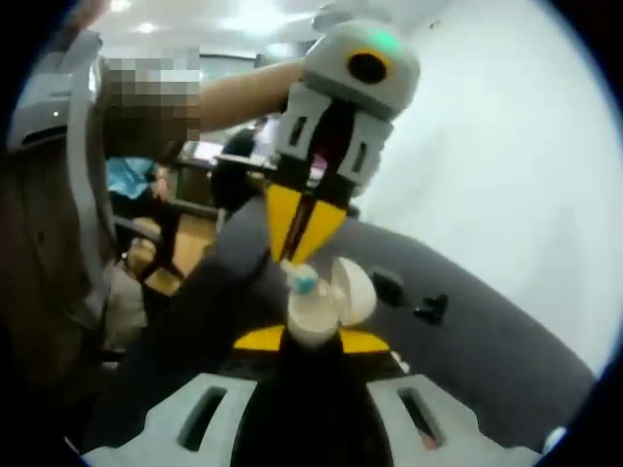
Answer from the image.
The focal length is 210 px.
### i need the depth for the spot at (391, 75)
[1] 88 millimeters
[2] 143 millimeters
[1]

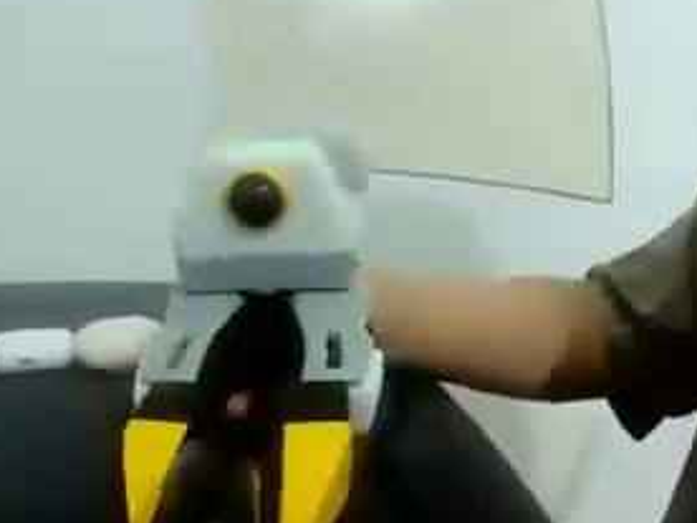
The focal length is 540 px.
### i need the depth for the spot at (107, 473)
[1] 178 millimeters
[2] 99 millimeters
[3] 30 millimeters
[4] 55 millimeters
[1]

